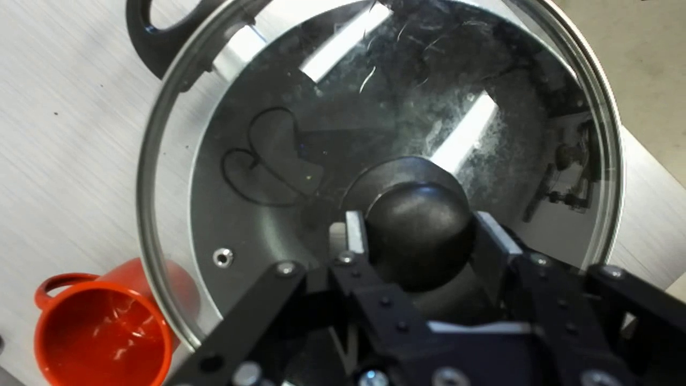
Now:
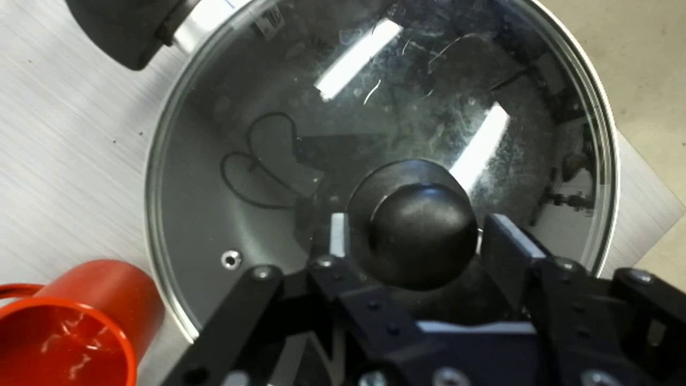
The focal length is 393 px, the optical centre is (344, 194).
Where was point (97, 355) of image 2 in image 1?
[140, 342]
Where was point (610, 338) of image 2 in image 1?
on the gripper
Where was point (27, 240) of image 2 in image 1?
[90, 237]
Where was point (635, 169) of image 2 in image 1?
[665, 188]
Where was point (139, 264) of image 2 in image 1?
[180, 262]
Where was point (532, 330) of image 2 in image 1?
on the gripper
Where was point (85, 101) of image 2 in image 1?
[143, 118]
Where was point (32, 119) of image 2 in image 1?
[100, 133]
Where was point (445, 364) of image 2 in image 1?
on the gripper
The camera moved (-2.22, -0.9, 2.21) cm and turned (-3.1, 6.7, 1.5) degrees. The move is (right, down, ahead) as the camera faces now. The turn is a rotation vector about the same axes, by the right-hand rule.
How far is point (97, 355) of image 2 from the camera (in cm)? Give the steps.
Same point in image 1: (140, 342)
Lens distortion: small
Corrected for the turn = (140, 342) rotated by (3.1, -6.7, -1.5) degrees = (87, 334)
Shift in y = 334 - 355 = -21 px
Pixels from centre = 334 - 194 = 140 px
Depth = (focal length × move down - pixels from centre × move ahead) / shift = (393 × (-0.9) - 140 × 2.21) / (-21) = (-353.7 - 309.4) / (-21) = -663.1 / (-21) = 31.6 cm
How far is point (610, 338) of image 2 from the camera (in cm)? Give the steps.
Same point in image 1: it moves with the camera, so can't triangulate
Estimated depth ≈ 8.6 cm
